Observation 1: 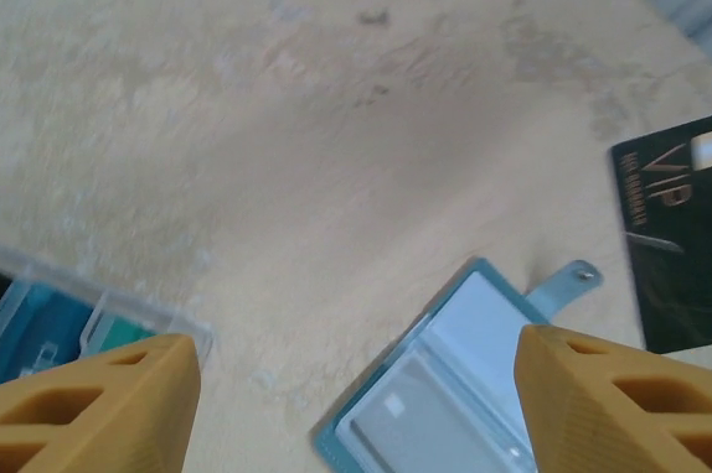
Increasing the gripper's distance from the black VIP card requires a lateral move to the left.
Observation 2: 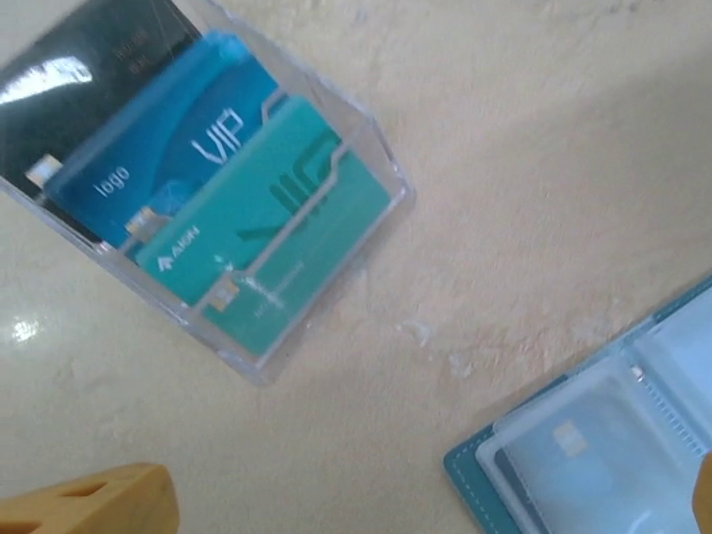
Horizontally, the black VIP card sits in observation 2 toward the left.
